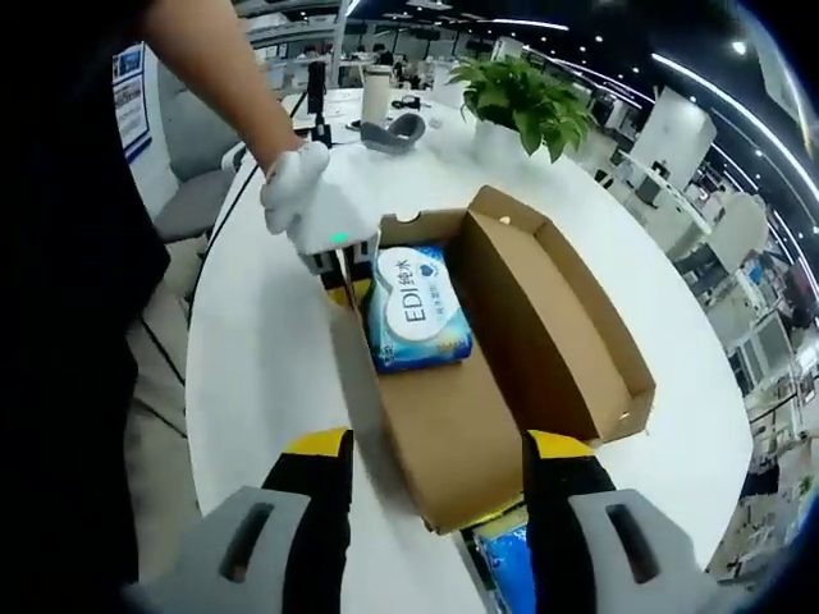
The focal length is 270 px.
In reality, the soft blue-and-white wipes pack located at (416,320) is 0.089m wide.
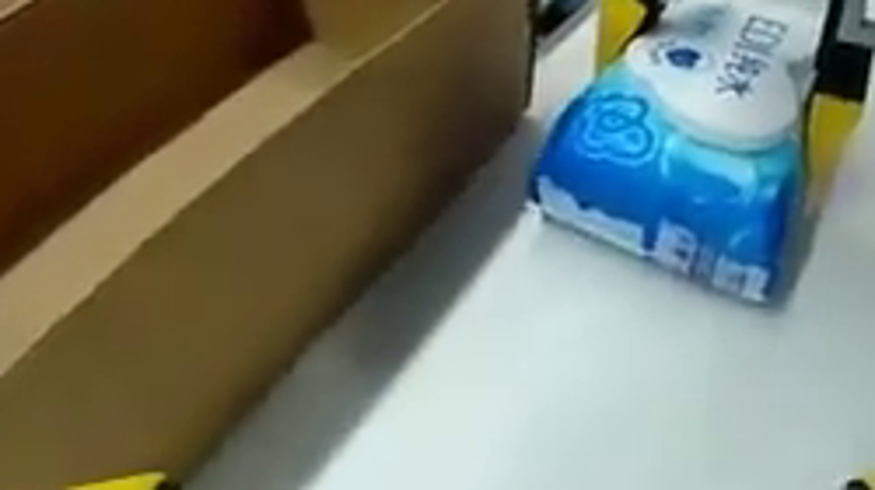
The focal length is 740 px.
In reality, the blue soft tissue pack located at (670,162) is 0.084m wide.
